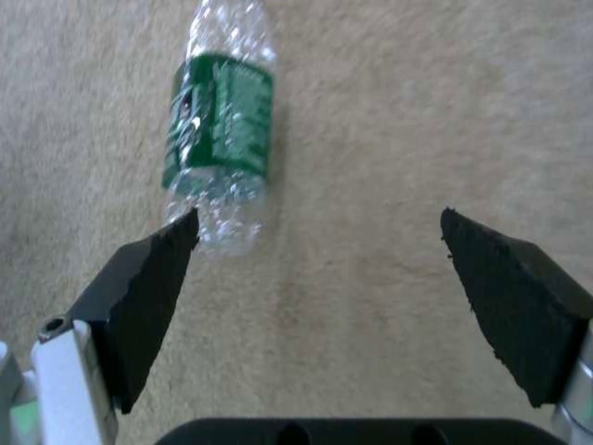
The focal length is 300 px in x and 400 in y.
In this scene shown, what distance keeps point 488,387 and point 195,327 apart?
0.185 m

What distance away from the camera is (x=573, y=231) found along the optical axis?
170 millimetres

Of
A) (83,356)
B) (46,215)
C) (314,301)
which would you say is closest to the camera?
(83,356)

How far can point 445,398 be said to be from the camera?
17.2 centimetres

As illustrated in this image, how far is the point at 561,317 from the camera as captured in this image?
7.1 centimetres

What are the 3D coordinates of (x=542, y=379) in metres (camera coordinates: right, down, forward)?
(0.063, 0.030, 0.077)

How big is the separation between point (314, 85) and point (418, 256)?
0.116m

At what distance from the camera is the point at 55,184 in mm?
259

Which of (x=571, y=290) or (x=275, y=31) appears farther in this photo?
(x=275, y=31)

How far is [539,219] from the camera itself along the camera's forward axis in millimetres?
175

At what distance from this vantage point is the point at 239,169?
181mm

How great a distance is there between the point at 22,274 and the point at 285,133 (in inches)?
9.46

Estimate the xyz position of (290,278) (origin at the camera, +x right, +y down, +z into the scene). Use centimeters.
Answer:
(-0.5, 2.8, 20.3)

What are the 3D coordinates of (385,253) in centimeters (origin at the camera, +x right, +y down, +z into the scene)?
(5.6, 1.5, 19.2)

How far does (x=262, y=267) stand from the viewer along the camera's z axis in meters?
0.208

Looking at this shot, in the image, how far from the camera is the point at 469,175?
188 mm

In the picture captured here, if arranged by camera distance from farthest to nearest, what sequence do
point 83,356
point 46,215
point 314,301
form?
point 46,215 > point 314,301 > point 83,356

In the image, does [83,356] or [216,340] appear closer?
[83,356]

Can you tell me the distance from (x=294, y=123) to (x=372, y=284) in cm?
10.2

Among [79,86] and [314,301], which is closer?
[314,301]

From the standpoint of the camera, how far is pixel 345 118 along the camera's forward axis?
0.212 m

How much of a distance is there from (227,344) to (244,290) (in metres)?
0.029

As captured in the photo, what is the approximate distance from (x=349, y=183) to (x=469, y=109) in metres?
0.084
